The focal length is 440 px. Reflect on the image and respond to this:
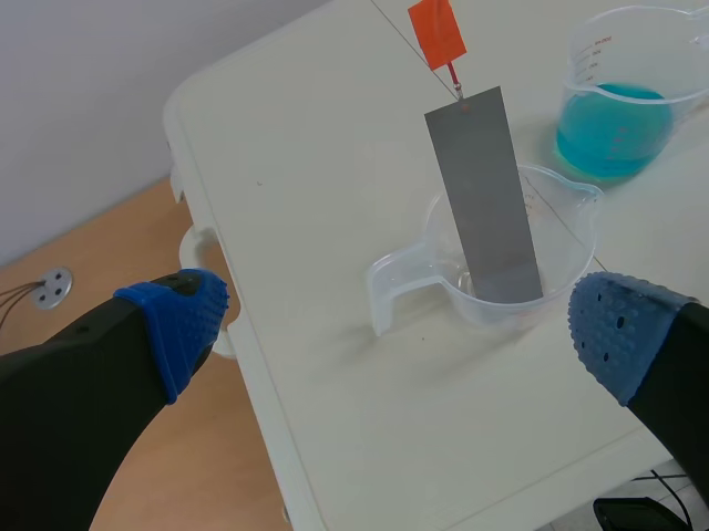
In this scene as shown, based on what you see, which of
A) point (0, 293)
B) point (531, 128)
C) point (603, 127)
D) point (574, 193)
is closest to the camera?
point (574, 193)

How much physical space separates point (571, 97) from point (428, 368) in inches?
8.42

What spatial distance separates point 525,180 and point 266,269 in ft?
0.698

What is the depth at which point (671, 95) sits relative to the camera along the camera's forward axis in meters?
0.318

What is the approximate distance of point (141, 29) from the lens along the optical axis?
0.568m

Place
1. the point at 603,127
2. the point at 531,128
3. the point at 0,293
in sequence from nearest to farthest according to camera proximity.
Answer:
the point at 603,127 → the point at 531,128 → the point at 0,293

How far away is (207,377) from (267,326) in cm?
30.1

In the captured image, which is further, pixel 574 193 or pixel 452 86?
pixel 452 86

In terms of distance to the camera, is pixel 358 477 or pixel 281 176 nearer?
pixel 358 477

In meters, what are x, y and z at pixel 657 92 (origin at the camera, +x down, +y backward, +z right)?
(-0.137, -0.324, 0.225)

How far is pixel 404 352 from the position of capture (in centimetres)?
31.1

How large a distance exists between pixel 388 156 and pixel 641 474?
29.6 centimetres

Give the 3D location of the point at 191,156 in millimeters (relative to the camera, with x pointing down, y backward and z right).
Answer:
(-121, -443, -170)

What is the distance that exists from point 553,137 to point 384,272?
8.12 inches

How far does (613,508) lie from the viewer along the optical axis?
485mm

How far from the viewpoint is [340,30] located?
18.73 inches

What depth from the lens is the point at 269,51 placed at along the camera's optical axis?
489mm

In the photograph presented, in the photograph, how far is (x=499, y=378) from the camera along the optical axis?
11.38 inches

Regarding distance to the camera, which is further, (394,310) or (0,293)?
(0,293)

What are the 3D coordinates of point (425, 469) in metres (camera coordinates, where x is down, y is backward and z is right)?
(0.124, -0.275, 0.043)

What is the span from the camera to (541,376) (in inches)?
11.18

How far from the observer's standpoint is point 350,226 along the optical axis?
36.8 cm

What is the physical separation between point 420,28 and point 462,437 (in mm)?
236
